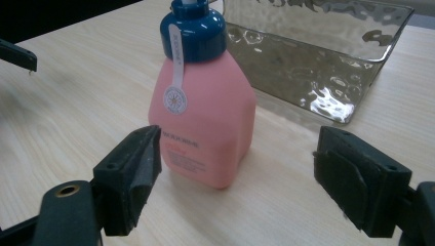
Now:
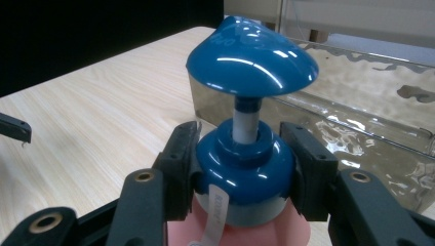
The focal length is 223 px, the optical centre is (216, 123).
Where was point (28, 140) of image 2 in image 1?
[34, 69]
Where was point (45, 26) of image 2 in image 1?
out of view
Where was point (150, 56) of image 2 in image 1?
[138, 13]
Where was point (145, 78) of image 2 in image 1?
[134, 31]
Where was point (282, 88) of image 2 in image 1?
moved
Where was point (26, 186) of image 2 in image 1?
[35, 112]
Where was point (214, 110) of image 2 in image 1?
hidden
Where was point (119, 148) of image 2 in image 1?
[114, 84]
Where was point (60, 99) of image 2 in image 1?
[54, 49]
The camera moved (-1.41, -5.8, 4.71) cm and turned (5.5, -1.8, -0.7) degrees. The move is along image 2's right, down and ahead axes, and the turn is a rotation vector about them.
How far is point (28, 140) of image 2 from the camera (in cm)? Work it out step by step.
Match in image 1: (34, 69)
Lens distortion: small
Corrected for the turn = (34, 69) rotated by (-5.5, 1.8, 0.7) degrees = (49, 90)
Shift in y = 90 - 140 = -50 px
Pixels from centre = 90 - 123 = -33 px
Depth = (focal length * move down - pixels from centre * move ahead) / shift = (223 * (-5.8) - (-33) * 4.71) / (-50) = (-1293.4 - (-155.43)) / (-50) = -1137.97 / (-50) = 22.8 cm
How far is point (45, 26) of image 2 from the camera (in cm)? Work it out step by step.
Match in image 1: out of view, so can't triangulate
Depth: about 75.1 cm
